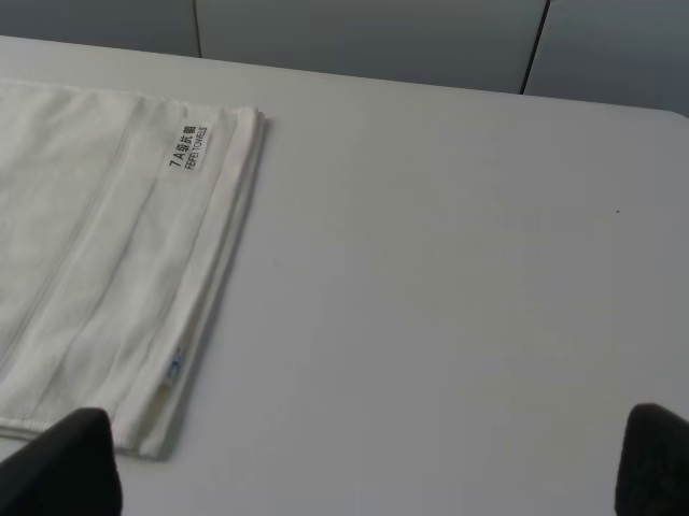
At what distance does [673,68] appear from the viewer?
744mm

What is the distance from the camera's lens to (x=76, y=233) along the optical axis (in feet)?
1.611

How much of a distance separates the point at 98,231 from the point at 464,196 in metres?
0.295

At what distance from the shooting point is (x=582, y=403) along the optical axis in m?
0.425

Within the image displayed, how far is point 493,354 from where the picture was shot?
0.446 meters

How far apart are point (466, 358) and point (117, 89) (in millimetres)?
414

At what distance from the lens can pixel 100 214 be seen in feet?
1.658

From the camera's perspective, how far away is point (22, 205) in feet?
1.664

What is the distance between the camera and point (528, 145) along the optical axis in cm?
60.0

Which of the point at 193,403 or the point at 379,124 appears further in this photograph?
the point at 379,124

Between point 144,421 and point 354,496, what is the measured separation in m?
0.133

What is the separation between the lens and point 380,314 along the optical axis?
463mm

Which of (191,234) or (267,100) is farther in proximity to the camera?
(267,100)

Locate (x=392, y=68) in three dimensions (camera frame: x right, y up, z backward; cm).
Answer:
(6.0, 23.5, -78.3)

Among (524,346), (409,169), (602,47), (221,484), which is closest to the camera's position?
(221,484)

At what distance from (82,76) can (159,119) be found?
10.6cm

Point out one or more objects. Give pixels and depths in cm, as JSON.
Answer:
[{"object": "towel", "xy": [97, 258], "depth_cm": 47.6}]

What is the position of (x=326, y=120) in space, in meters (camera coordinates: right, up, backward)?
(-0.015, 0.134, -0.608)
